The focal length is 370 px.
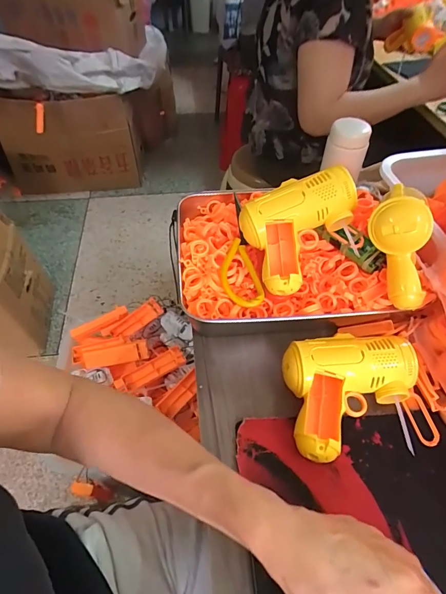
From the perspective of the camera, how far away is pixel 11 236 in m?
1.13

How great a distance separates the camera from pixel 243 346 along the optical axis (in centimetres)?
44.6

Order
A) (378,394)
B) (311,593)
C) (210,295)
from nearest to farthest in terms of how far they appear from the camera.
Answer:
(311,593), (378,394), (210,295)

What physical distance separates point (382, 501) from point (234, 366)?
0.19 metres

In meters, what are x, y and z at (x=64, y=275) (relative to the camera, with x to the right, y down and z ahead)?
(-0.638, -0.086, 1.475)

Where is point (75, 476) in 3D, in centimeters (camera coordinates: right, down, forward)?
(-22.0, 26.9, 54.8)

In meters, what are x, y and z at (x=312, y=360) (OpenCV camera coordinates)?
(0.091, 0.064, 0.371)

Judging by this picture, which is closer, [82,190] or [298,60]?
[298,60]

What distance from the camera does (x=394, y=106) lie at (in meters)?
0.83

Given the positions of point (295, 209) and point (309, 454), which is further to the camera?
point (295, 209)

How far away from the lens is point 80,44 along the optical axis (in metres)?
1.75

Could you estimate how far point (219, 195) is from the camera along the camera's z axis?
1.801ft

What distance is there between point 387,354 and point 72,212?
1.64 meters

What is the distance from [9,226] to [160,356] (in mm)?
832

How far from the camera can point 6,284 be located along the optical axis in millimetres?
1061

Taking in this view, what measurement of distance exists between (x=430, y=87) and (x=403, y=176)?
40.0 cm

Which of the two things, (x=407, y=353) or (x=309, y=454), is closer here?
(x=309, y=454)

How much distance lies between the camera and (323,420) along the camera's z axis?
1.207ft

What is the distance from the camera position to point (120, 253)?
1.52 metres

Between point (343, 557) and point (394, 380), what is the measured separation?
19.6 centimetres

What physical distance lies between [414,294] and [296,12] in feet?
2.35

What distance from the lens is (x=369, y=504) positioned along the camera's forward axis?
333 mm

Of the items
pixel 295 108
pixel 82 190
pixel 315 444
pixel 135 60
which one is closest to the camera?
pixel 315 444
